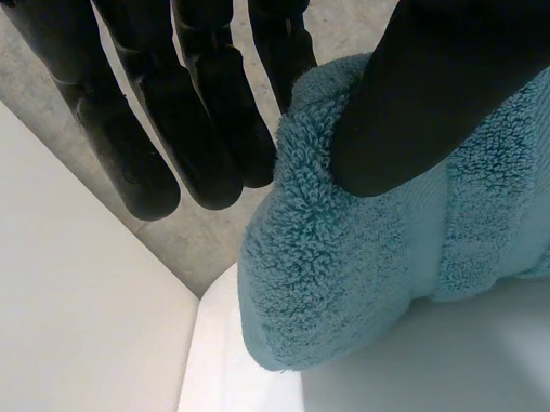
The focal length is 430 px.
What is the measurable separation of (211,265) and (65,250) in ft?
0.79

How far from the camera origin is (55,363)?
344mm

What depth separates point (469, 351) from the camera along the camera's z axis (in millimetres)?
215

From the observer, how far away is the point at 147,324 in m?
0.49

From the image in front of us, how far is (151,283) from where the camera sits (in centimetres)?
56.4

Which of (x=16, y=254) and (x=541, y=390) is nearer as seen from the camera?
(x=541, y=390)

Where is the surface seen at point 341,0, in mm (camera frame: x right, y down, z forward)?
(90, -281, 584)

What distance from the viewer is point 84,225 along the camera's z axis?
0.53m

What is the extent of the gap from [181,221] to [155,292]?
12.6 centimetres

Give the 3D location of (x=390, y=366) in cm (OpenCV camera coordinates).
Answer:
(6.7, 9.4, 24.8)

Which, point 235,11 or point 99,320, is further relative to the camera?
point 235,11

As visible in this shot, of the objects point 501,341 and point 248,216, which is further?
point 248,216

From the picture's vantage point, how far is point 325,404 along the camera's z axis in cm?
26.5

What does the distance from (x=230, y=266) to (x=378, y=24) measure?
413 mm

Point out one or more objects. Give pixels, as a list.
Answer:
- folded teal terry towel (350, 264)

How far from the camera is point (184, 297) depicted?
61.6cm

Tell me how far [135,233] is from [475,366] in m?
0.53

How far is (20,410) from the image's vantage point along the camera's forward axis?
290 mm
